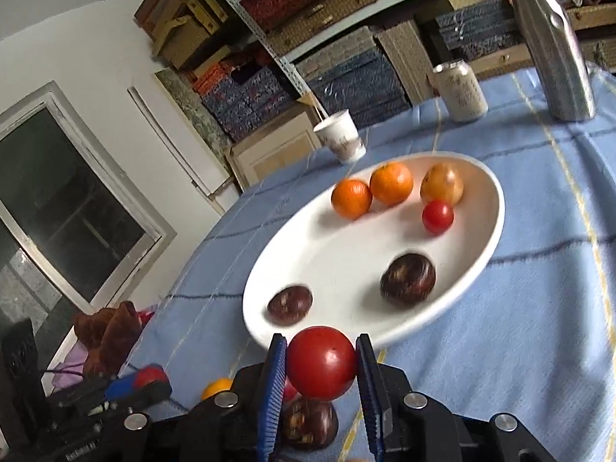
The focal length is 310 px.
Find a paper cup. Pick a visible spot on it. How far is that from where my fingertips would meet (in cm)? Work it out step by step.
Where the fingertips would meet: pixel (324, 350), depth ≈ 12.9 cm
Paper cup: pixel (343, 136), depth ≈ 48.8 cm
Ahead = object depth - fingertip depth = 48.8 - 12.9 = 35.9 cm
Right of the fingertips ≈ 3.5 cm
Down from the fingertips ≈ -25.9 cm
Total distance = sqrt(ahead^2 + right^2 + down^2) = sqrt(35.9^2 + 3.5^2 + (-25.9)^2) = 44.4 cm
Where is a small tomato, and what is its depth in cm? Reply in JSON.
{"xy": [437, 216], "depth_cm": 23.1}
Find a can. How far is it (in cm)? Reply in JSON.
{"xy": [461, 93], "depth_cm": 35.0}
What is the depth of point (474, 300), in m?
0.188
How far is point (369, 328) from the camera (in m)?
0.214
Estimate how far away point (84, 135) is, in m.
1.068
